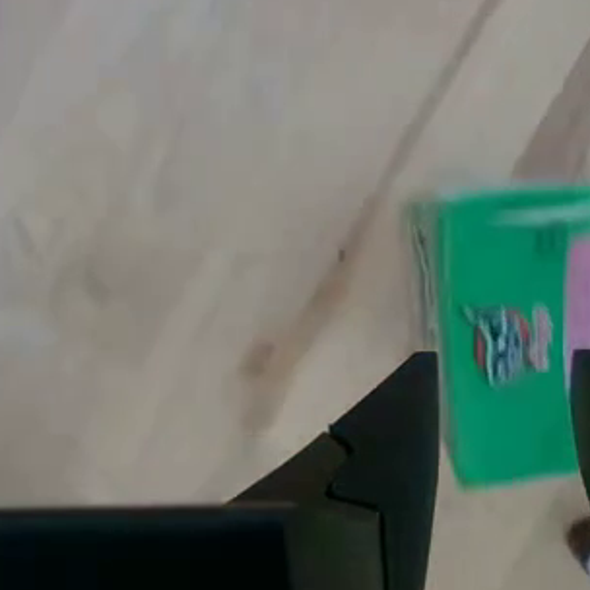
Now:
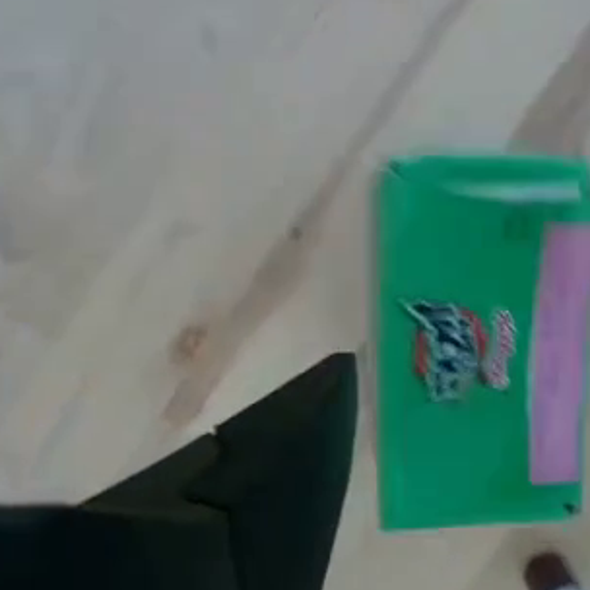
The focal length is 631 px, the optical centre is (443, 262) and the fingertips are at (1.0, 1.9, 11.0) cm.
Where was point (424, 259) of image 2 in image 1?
[474, 275]
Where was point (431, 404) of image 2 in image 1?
[490, 388]
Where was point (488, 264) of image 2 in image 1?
[524, 274]
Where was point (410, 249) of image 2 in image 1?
[463, 268]
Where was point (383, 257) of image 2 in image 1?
[442, 275]
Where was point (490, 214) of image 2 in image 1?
[523, 236]
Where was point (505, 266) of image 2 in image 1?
[539, 274]
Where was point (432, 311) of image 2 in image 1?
[485, 316]
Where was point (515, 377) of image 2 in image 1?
[554, 361]
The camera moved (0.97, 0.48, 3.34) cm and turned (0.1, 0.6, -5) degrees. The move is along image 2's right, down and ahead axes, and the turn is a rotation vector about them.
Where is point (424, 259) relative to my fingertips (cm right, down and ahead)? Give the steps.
In image 1: (474, 275)
Lens distortion: small
Corrected for the turn = (474, 275) rotated by (-0.1, -0.6, 5) degrees = (466, 278)
Disparity in x = 466 - 424 = 42 px
Pixels from centre = 466 - 443 = 23 px
Depth = (focal length * move right - pixels from centre * move ahead) / disparity = (631 * 0.97 - 23 * 3.34) / 42 = (612.07 - 76.82) / 42 = 535.25 / 42 = 12.7 cm
Right of the camera = (x - centre x) * depth / focal length = (424 - 443) * 12.7 / 631 = -0.4 cm
Down from the camera = (y - centre y) * depth / focal length = (259 - 262) * 12.7 / 631 = -0.1 cm
Offset = (right, down, depth) - fingertips = (-0.4, -0.1, 12.7) - (1.0, 1.9, 11.0) = (-1.4, -2.0, 1.7) cm
Between the fingers? no
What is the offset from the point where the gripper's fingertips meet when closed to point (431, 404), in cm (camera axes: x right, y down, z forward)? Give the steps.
In image 1: (490, 388)
Lens distortion: small
Corrected for the turn = (490, 388) rotated by (-0.1, -0.6, 5) degrees = (472, 392)
Disparity in x = 472 - 431 = 41 px
Pixels from centre = 472 - 443 = 29 px
Depth = (focal length * move right - pixels from centre * move ahead) / disparity = (631 * 0.97 - 29 * 3.34) / 41 = (612.07 - 96.86) / 41 = 515.21 / 41 = 12.6 cm
Right of the camera = (x - centre x) * depth / focal length = (431 - 443) * 12.6 / 631 = -0.2 cm
Down from the camera = (y - centre y) * depth / focal length = (404 - 262) * 12.6 / 631 = 2.8 cm
Offset = (right, down, depth) - fingertips = (-0.2, 2.8, 12.6) - (1.0, 1.9, 11.0) = (-1.2, 0.9, 1.6) cm
Between the fingers? maybe
